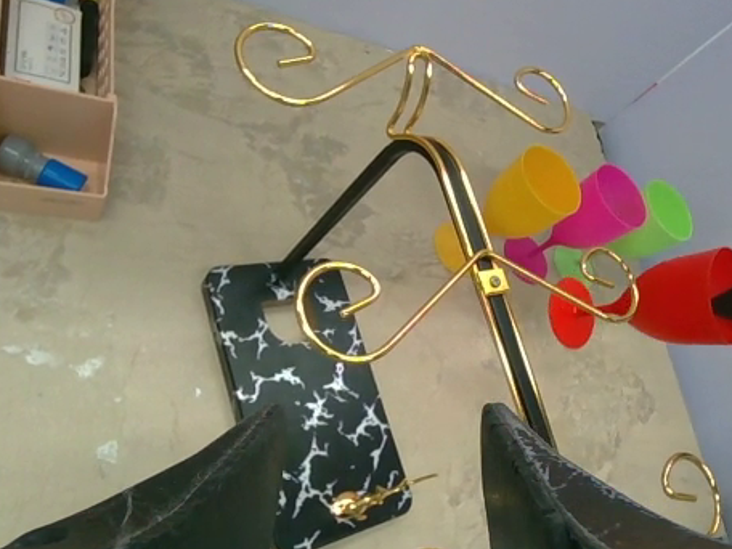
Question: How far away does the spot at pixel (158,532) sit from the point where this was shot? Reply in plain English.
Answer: The camera sees the spot at pixel (158,532) at a depth of 7.5 centimeters.

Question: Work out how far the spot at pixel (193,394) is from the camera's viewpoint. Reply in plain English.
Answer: In camera coordinates, the spot at pixel (193,394) has a depth of 54.2 centimeters.

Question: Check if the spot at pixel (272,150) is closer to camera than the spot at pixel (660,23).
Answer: Yes.

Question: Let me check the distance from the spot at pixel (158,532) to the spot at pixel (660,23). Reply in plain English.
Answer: In the real scene, the spot at pixel (158,532) and the spot at pixel (660,23) are separated by 103.0 centimeters, point to point.

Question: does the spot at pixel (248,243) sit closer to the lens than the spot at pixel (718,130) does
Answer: Yes.

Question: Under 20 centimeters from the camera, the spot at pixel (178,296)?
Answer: No.

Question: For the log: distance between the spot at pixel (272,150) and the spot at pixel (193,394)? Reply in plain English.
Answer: The spot at pixel (272,150) and the spot at pixel (193,394) are 28.8 centimeters apart.

